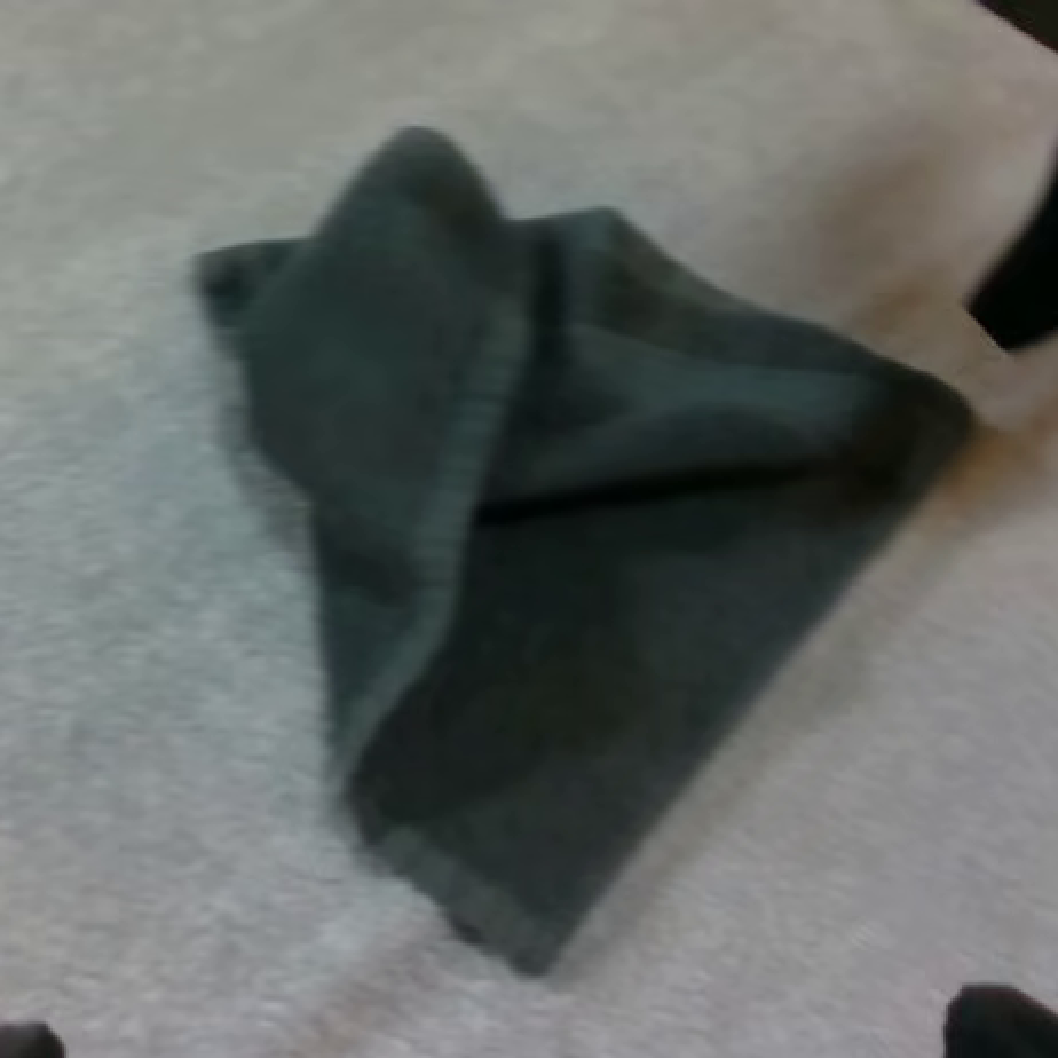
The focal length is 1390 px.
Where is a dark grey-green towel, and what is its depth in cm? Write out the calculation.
Pixel: (591, 479)
Opposite edges: (200, 262), (752, 697)
Size in the image = √((752 − 200)² + (697 − 262)²) = 703 px
Real size ≈ 22.8 cm
Depth = focal length × real size / size in the image = 1390 × 22.8 / 703 = 45.1 cm
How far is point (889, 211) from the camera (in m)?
0.52
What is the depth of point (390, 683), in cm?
38.8
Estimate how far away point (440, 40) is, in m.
0.54
